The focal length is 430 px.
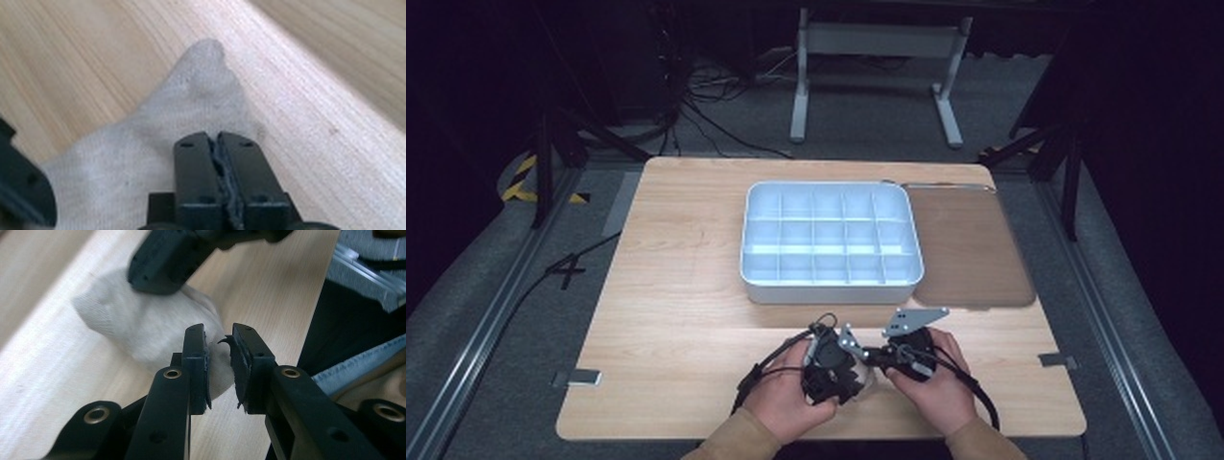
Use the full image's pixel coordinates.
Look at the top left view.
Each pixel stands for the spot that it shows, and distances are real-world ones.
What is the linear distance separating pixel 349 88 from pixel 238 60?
0.04 meters

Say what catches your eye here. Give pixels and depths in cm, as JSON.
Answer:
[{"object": "small beige sock", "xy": [123, 169], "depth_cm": 10.1}]

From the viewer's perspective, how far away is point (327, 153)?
0.14 m

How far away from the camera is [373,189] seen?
13.4 centimetres

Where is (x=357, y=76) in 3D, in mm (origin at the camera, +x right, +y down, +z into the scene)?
(53, -13, 154)

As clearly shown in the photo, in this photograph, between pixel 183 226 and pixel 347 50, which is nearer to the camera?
pixel 183 226

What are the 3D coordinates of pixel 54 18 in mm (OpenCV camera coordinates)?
(-62, -40, 178)

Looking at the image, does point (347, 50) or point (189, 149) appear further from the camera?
point (347, 50)

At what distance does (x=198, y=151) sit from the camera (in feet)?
0.27

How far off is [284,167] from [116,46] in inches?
3.14

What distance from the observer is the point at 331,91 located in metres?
0.15

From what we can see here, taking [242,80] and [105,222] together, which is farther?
[242,80]

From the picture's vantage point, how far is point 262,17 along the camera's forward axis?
169mm

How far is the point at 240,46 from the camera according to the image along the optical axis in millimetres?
164

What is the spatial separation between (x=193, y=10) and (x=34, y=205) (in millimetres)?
106

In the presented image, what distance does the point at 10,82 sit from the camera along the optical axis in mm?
165

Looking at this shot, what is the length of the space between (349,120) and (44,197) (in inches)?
3.95

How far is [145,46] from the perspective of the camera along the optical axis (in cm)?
16.7
